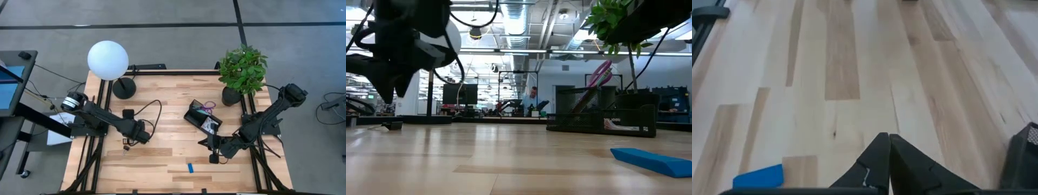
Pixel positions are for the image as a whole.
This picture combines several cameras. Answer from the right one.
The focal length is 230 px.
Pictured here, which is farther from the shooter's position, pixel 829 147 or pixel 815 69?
pixel 815 69

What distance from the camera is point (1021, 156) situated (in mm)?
230

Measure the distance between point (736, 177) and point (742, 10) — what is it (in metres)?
0.314

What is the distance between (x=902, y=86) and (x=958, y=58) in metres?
0.111

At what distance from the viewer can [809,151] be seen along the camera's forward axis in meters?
0.252

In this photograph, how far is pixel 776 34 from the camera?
0.374 m

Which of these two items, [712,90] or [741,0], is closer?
[712,90]

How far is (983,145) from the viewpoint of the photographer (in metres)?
0.264

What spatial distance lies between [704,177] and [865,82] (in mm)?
213

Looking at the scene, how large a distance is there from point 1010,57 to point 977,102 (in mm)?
124

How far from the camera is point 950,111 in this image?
293 mm

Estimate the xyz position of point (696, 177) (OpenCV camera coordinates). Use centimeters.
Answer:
(-17.1, 8.2, 23.0)

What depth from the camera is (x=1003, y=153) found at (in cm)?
25.9

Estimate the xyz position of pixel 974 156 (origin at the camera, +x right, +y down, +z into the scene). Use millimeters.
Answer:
(126, 67, 256)

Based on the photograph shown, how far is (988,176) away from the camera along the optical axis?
24.2cm

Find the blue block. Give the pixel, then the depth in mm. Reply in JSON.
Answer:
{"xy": [758, 176], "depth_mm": 227}

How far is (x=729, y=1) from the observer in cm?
42.5

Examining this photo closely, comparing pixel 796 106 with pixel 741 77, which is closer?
pixel 796 106
